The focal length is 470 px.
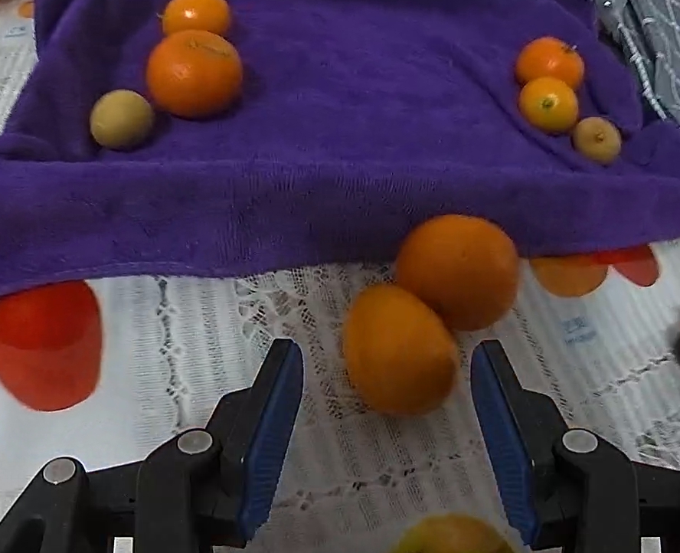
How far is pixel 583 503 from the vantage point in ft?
0.20

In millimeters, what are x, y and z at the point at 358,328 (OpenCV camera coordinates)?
(5, 14, 132)

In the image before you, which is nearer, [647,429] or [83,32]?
[647,429]

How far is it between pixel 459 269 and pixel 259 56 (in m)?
0.16

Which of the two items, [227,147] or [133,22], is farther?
[133,22]

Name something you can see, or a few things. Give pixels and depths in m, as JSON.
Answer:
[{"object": "purple towel", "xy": [334, 129], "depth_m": 0.201}]

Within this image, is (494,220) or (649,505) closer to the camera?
(649,505)

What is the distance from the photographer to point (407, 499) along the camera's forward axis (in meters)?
0.12

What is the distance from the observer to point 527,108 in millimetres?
222

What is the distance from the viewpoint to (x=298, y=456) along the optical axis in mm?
127

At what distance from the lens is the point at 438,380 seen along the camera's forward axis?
0.410ft

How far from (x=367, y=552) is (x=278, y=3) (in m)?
0.29

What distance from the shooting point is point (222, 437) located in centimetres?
8.3

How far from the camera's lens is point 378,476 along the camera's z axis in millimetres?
128

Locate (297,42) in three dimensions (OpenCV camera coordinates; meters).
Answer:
(-0.026, -0.129, 0.238)

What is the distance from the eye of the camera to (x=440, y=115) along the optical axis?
22.4 centimetres

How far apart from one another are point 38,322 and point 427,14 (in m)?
0.29

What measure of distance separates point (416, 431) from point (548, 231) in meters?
0.10
